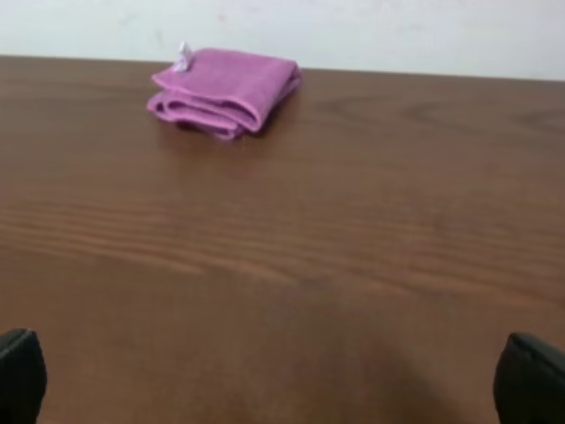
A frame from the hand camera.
Do you know how wide the purple cloth is?

11.7 cm

How far does the camera sit from the purple cloth?

45.2 cm

